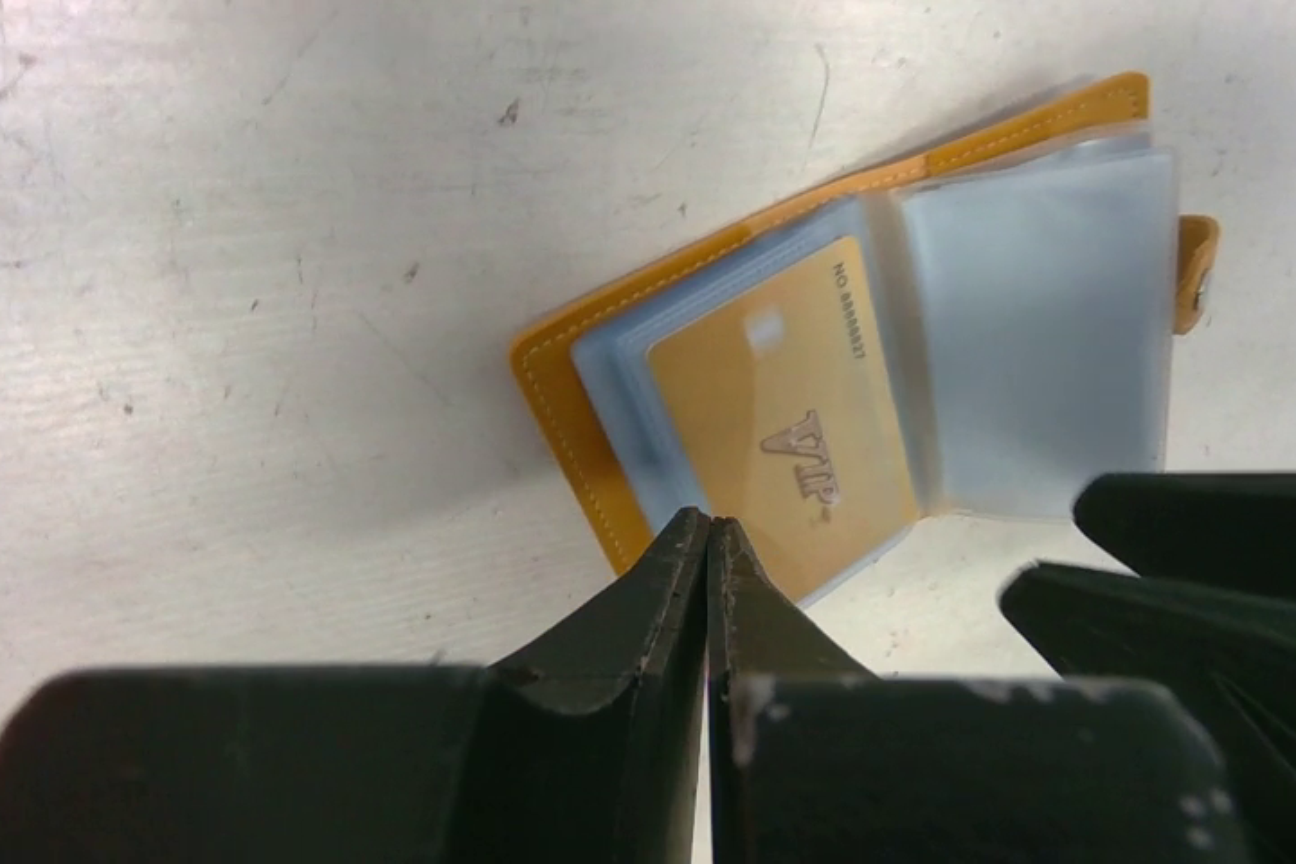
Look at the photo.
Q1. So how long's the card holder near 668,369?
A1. 16.8 centimeters

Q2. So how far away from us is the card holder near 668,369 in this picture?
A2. 15.9 centimeters

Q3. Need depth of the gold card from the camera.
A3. 17.1 centimeters

